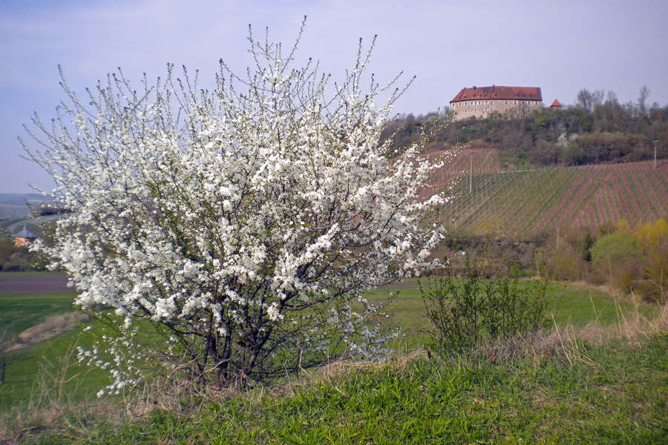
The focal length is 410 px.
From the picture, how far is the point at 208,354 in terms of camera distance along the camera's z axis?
487 centimetres

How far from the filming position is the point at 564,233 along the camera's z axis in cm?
3158

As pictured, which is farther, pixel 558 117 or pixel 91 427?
pixel 558 117

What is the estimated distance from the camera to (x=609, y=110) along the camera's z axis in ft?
165

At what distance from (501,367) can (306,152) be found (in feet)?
10.4

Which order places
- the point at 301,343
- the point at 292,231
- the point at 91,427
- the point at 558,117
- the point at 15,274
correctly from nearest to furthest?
the point at 91,427 → the point at 292,231 → the point at 301,343 → the point at 15,274 → the point at 558,117

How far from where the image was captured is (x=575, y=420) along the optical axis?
3064 mm

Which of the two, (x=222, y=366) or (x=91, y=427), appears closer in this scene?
(x=91, y=427)

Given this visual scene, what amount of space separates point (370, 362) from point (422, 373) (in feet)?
1.76

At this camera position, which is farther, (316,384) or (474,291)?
(474,291)

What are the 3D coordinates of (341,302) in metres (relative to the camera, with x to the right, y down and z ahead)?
(0.09, 1.03, 5.23)

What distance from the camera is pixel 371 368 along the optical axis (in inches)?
156

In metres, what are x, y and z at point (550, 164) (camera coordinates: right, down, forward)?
(24.28, -6.54, 45.69)

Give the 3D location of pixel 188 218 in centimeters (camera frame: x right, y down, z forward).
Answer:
(-166, -5, 464)

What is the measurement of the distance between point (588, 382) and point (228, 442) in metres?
3.20

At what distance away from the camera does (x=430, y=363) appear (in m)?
4.28

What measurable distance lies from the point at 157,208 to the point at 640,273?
2572 centimetres

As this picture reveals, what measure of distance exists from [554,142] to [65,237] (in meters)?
51.4

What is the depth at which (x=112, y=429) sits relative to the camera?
3393 millimetres

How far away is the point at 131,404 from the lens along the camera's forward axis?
3932mm

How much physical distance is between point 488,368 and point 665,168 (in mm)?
47916

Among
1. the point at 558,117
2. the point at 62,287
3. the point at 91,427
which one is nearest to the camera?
the point at 91,427

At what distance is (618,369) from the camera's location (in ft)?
12.9
